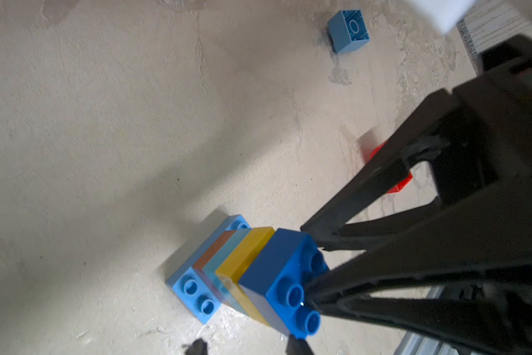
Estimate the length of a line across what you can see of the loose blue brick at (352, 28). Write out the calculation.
Real size: about 4.0 cm
Edges: (329, 36), (365, 25)
Size in the image = sqrt((365 - 329)^2 + (36 - 25)^2) = 38 px
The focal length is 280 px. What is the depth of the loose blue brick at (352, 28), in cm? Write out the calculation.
Distance from the camera = focal length * real size / size in the image = 280 * 4.0 / 38 = 29.5 cm
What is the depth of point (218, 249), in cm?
17.0
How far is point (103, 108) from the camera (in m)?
0.17
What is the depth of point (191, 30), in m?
0.21
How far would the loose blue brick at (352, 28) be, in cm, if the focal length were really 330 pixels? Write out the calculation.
Distance from the camera = focal length * real size / size in the image = 330 * 4.0 / 38 = 34.7 cm
